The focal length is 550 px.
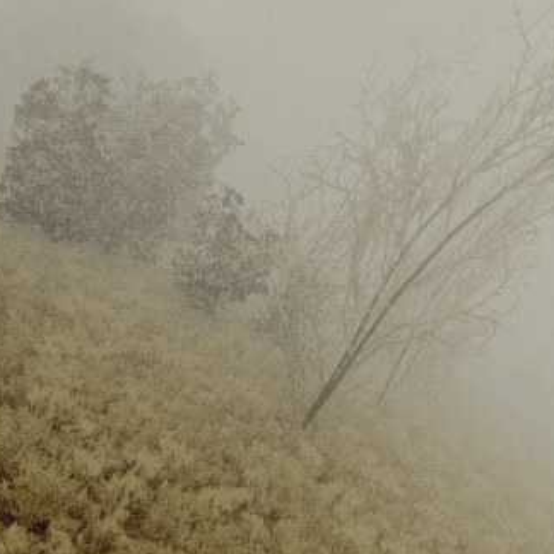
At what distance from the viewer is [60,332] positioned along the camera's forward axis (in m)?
10.2

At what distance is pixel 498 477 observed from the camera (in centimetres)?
1483

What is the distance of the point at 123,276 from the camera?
16.7 metres

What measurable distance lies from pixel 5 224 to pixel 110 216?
3382 millimetres

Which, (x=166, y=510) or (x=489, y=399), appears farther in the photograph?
(x=489, y=399)

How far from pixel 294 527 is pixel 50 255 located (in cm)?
1170

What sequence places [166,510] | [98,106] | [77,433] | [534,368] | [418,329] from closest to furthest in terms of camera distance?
[166,510], [77,433], [98,106], [418,329], [534,368]

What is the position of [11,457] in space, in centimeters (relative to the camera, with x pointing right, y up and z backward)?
(-284, -199, -600)

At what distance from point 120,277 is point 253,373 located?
5840 mm

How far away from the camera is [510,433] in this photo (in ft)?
74.2

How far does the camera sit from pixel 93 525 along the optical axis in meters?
5.80

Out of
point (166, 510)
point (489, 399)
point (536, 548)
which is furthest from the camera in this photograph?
point (489, 399)

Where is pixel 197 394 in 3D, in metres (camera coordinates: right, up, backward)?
(-1.49, -2.33, -10.53)

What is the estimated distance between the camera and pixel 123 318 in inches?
505

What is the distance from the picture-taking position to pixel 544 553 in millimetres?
10490

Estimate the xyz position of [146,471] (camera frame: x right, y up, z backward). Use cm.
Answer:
(-169, -259, -710)

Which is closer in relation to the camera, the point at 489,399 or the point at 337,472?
the point at 337,472

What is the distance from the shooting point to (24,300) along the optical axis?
36.3 feet

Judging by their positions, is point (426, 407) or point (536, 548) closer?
point (536, 548)

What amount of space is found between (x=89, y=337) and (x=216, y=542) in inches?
220

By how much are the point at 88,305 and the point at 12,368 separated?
137 inches
